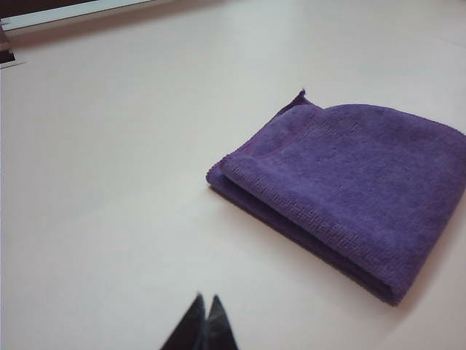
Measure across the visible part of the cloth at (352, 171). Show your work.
Real size: about 15.7 cm
Edge pixels: (271, 119), (443, 230)
Size in the image = sqrt((443 - 271)^2 + (230 - 119)^2) = 205 px
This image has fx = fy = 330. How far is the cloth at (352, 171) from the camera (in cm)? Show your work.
Depth = focal length * real size / size in the image = 330 * 15.7 / 205 = 25.3 cm
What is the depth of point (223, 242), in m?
0.226
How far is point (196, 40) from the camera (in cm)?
49.0
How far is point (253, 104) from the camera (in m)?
0.355
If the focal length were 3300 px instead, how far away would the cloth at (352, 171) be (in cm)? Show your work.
Depth = focal length * real size / size in the image = 3300 * 15.7 / 205 = 252.7 cm
